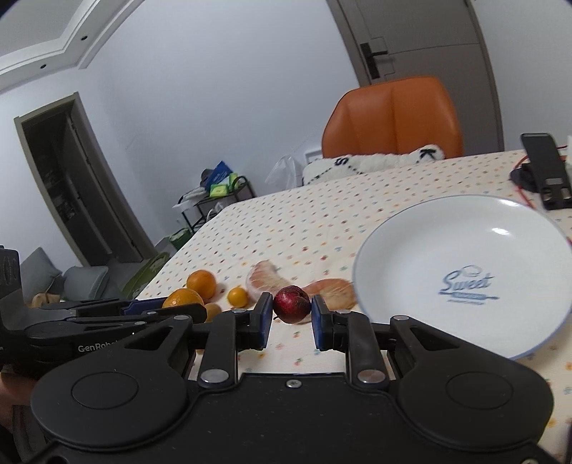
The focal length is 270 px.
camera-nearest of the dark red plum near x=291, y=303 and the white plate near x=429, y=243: dark red plum
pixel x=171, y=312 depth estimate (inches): 7.0
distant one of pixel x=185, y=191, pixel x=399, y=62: pixel x=185, y=191
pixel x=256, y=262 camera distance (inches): 14.7
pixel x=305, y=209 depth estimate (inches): 18.3
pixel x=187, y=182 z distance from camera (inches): 86.8
